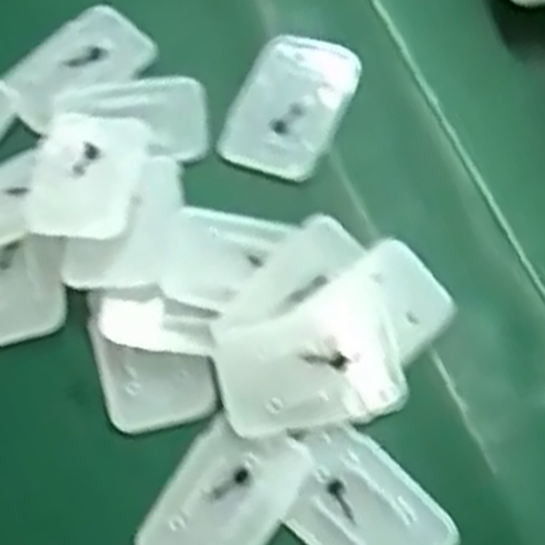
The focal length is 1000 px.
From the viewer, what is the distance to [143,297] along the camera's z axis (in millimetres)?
413

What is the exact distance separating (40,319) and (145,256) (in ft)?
0.172

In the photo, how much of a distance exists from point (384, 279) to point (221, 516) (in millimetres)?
113

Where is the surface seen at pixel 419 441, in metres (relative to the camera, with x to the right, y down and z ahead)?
(0.057, 0.066, 0.386)

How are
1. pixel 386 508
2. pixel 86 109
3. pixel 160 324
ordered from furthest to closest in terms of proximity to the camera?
pixel 86 109
pixel 160 324
pixel 386 508

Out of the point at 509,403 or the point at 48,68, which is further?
the point at 48,68

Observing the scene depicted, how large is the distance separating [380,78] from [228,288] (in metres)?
0.118

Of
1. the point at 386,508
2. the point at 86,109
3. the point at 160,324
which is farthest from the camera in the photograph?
the point at 86,109

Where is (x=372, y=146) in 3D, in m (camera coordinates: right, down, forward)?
(0.042, -0.053, 0.435)

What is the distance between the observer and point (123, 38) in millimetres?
478

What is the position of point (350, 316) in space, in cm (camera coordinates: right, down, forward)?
(3.0, 1.8, 39.2)

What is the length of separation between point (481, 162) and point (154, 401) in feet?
0.657

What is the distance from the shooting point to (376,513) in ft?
1.198

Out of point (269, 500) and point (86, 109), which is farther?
point (86, 109)

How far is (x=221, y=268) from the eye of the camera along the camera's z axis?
40.3 centimetres

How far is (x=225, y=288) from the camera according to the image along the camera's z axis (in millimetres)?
399

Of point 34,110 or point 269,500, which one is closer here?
point 269,500

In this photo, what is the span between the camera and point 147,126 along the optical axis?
45.1cm

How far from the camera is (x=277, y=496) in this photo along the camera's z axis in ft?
1.211

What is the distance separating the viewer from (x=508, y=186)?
470 mm

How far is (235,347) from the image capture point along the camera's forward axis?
0.389 meters

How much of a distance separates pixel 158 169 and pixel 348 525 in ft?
0.565

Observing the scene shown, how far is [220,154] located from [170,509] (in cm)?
16.0
